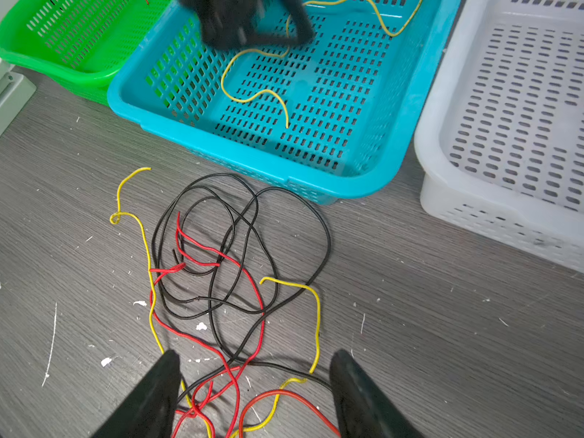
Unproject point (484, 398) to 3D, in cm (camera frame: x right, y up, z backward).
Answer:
(14.3, -12.7, -20.6)

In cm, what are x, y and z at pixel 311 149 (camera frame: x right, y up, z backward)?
(2.0, 7.4, -28.7)

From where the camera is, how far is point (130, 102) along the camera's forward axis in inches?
8.66

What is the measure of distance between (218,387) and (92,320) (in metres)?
0.157

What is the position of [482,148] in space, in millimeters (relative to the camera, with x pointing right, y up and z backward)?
(187, 66, -275)

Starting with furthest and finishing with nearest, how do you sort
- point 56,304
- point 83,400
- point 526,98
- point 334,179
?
point 526,98 → point 56,304 → point 83,400 → point 334,179

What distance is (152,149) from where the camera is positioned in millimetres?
312

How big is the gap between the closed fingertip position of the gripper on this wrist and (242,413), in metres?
0.144

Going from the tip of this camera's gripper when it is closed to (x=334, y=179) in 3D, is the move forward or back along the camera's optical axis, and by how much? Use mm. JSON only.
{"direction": "forward", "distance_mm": 64}

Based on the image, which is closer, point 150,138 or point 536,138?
point 536,138

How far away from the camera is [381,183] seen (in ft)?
0.508

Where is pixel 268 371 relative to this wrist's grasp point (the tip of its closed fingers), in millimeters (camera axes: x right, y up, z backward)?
(-10, -76, -123)

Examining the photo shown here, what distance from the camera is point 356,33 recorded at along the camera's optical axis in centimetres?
35.0

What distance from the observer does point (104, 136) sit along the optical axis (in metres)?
0.327

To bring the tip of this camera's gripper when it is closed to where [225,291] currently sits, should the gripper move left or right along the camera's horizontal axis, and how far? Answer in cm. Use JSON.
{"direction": "left", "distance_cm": 5.7}

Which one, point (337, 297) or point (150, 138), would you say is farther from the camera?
point (150, 138)

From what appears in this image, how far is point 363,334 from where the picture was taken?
22.5cm

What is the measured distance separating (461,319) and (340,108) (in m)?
0.232

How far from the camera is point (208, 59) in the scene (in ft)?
0.978

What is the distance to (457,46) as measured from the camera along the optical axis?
18.9 centimetres

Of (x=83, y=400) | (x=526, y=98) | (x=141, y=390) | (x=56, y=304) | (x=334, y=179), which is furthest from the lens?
(x=526, y=98)

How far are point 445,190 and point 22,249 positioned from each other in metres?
0.458

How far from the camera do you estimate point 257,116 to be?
0.314m

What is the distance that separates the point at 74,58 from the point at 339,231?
1.593ft

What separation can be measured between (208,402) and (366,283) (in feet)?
0.573

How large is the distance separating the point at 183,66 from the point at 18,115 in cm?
35.4

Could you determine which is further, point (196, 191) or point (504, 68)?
point (504, 68)
